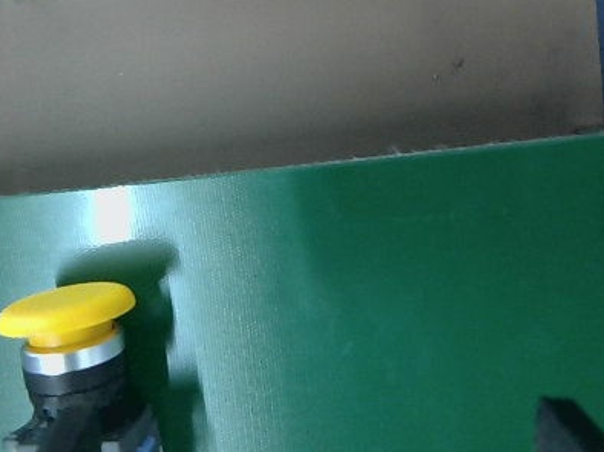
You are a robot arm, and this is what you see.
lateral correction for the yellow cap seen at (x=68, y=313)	left
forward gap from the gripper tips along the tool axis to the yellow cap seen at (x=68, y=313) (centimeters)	5
